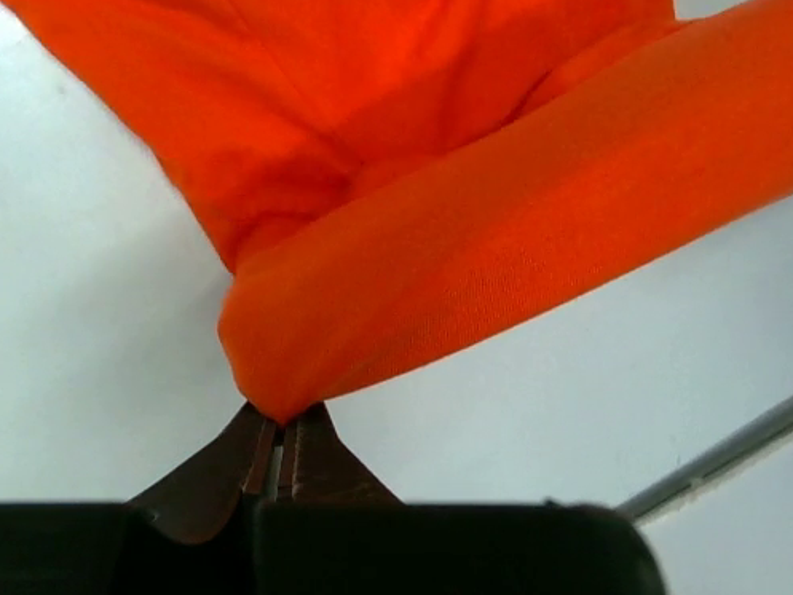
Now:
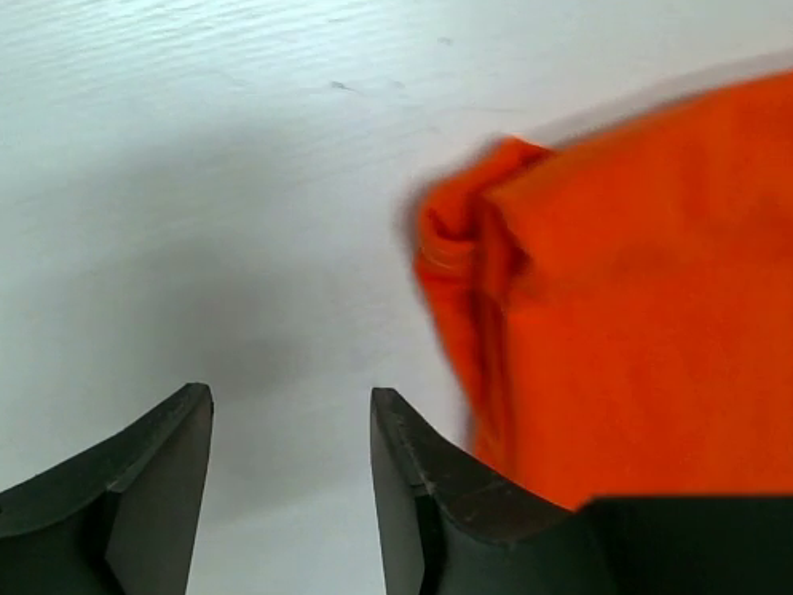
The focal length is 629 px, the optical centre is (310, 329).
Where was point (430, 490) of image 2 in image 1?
on the gripper
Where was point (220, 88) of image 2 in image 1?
out of view
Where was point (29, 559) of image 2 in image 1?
on the gripper
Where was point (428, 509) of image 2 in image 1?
on the gripper
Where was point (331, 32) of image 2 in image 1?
out of view
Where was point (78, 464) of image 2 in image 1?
on the gripper
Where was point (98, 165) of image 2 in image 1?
out of view
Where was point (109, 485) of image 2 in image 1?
on the gripper
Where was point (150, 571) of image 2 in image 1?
on the gripper
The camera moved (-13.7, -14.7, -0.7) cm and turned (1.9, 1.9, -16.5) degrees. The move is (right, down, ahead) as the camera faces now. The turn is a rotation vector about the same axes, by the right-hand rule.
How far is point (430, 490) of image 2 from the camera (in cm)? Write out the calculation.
In image 1: it moves with the camera, so can't triangulate
Depth by eye ≈ 8.4 cm
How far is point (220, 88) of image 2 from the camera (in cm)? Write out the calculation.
In image 1: out of view, so can't triangulate
Depth by eye ≈ 18.9 cm
